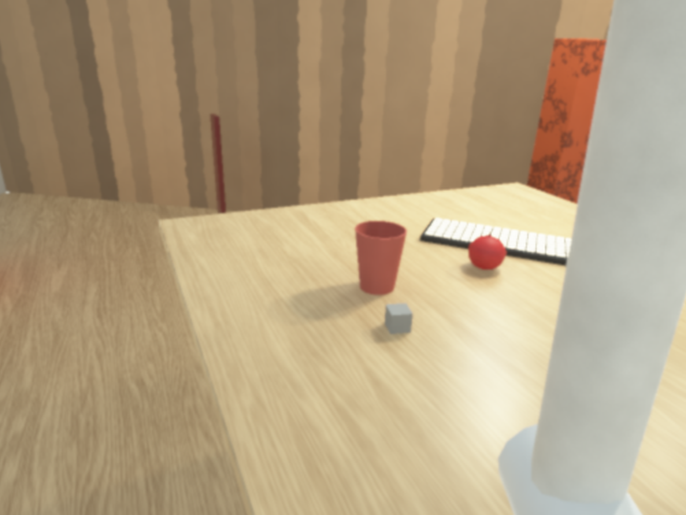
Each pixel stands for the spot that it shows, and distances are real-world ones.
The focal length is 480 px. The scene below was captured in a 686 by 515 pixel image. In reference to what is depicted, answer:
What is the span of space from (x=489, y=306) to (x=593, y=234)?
576 millimetres

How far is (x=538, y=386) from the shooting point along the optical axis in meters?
0.605

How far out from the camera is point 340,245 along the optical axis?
1008 millimetres

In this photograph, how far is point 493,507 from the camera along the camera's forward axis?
17.46 inches

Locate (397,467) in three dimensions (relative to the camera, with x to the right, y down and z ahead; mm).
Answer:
(55, 210, 483)

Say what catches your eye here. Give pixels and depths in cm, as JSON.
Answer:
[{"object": "cube", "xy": [399, 318], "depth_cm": 69.7}, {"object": "keyboard", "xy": [512, 240], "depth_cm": 102.2}, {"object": "cup", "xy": [378, 255], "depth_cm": 77.5}]

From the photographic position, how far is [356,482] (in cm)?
46.5

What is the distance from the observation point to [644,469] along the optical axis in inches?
19.24

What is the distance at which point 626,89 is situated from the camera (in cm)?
20.7

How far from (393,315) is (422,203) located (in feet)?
2.171

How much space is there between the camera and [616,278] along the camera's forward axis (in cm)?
23.2

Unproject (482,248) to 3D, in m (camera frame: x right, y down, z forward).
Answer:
(0.257, -0.016, 0.888)

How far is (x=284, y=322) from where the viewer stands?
2.385 feet
